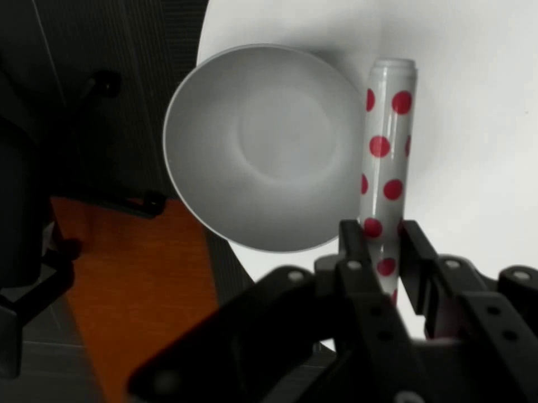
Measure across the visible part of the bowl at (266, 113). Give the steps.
Real size ≈ 16.8 cm
Opposite edges: (256, 249), (268, 45)
Apparent size = √((268 − 256)² + (249 − 45)²) = 204 px
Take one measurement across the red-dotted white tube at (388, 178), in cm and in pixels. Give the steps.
Real size ≈ 1.8 cm
Opposite edges: (361, 176), (406, 180)
Apparent size = √((406 − 361)² + (180 − 176)²) = 45 px
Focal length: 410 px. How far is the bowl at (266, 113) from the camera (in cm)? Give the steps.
Distance from the camera = focal length × real size / apparent size = 410 × 16.8 / 204 = 33.8 cm
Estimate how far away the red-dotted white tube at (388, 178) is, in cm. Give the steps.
Distance from the camera = focal length × real size / apparent size = 410 × 1.8 / 45 = 16.4 cm
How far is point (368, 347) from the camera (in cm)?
8.4
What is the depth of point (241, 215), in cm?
37.3
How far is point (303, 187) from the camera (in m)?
0.390
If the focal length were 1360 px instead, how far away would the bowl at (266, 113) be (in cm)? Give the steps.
Distance from the camera = focal length × real size / apparent size = 1360 × 16.8 / 204 = 112.0 cm
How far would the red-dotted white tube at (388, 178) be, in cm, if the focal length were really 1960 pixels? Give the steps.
Distance from the camera = focal length × real size / apparent size = 1960 × 1.8 / 45 = 78.4 cm
